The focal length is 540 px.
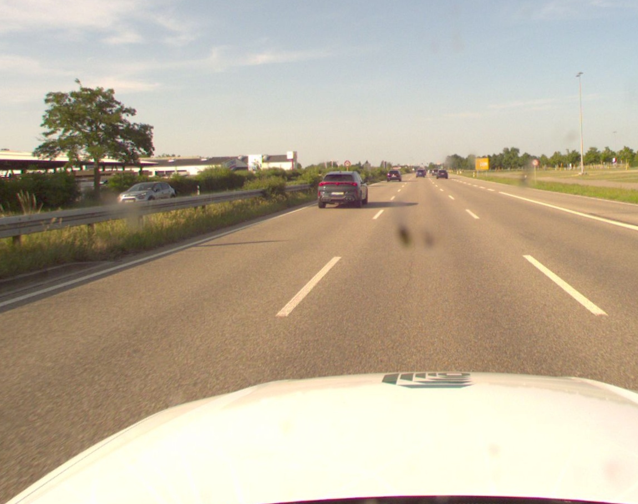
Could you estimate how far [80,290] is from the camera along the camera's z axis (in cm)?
787

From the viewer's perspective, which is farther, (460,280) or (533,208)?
(533,208)

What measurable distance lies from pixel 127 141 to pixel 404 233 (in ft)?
144

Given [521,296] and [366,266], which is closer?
[521,296]

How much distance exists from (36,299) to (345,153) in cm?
4333

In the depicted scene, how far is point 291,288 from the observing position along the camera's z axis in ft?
24.7

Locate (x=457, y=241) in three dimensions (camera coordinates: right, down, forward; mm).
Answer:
(3037, -209, 11394)

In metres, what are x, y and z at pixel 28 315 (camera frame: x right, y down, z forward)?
(-3.07, 0.62, 6.74)

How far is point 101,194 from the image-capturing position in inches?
2181

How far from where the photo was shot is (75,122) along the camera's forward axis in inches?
1902

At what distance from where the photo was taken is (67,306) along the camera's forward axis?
7102mm

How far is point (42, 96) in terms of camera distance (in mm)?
50418

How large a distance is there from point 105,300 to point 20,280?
174 cm

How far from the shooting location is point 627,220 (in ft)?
47.4

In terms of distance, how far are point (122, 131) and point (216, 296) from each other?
47926 millimetres

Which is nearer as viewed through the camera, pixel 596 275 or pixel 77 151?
pixel 596 275

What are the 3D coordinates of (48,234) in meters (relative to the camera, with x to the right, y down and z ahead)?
(-4.78, -0.41, 10.97)

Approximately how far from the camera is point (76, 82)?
50.6m

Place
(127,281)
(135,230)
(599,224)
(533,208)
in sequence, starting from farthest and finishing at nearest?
1. (533,208)
2. (599,224)
3. (135,230)
4. (127,281)

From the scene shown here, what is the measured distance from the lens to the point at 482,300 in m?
6.23

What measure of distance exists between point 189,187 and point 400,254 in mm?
63094

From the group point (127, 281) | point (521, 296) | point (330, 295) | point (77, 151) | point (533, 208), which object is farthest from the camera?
point (77, 151)

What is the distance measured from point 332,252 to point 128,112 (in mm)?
49164
